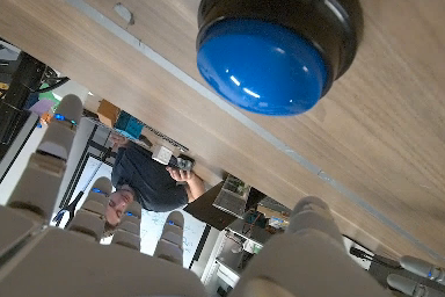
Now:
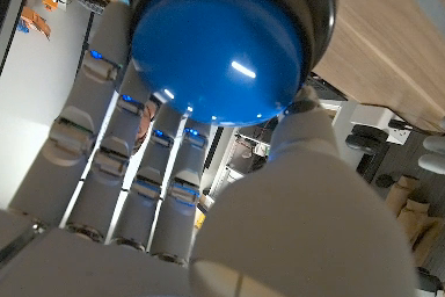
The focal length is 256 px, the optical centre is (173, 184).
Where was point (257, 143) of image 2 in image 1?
[246, 239]
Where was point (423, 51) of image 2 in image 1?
[351, 210]
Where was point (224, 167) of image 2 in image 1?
[213, 260]
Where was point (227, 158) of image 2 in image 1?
[217, 251]
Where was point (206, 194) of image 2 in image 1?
hidden
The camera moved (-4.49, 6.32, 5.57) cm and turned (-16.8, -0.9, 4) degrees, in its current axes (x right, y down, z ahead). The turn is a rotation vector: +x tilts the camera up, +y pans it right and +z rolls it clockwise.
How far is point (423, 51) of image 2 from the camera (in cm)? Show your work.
In image 1: (351, 210)
Lens distortion: small, but non-square pixels can throw off triangulation
Depth ~ 35.1 cm
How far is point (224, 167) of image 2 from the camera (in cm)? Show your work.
In image 1: (213, 260)
Lens distortion: small, but non-square pixels can throw off triangulation
Depth ~ 245.7 cm
